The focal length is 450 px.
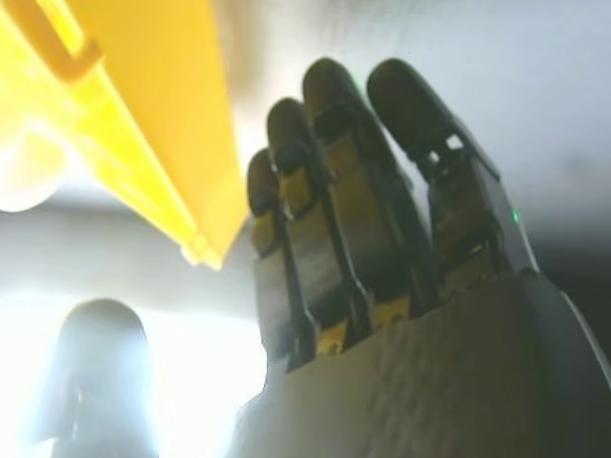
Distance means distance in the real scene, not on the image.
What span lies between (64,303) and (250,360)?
6.61 inches

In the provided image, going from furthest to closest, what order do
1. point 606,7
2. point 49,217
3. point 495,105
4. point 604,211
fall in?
point 49,217
point 604,211
point 495,105
point 606,7

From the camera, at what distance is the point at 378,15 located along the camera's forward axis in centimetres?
16.4

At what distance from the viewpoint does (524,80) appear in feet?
0.637

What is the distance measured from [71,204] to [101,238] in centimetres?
3.8

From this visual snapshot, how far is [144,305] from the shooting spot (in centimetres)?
38.7

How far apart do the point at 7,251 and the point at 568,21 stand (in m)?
0.430

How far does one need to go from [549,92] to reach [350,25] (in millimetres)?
97

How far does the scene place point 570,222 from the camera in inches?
13.28

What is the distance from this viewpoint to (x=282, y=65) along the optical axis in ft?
0.618

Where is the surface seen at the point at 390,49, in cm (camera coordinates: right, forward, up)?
(3.3, 17.8, 6.9)

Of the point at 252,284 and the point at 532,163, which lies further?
the point at 252,284

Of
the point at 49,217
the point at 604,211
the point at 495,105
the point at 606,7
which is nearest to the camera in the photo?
the point at 606,7

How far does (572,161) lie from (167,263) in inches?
12.40

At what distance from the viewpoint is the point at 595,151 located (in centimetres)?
24.7

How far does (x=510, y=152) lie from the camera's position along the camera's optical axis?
25.0 centimetres

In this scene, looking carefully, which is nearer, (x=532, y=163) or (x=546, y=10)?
(x=546, y=10)

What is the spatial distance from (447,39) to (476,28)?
10 mm

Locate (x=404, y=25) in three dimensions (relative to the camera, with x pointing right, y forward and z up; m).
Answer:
(0.035, 0.167, 0.073)

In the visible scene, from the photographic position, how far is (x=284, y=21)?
0.543 feet

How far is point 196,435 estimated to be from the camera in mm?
368

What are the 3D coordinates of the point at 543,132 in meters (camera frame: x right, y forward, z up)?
(0.120, 0.231, 0.049)

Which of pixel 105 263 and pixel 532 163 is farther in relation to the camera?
pixel 105 263
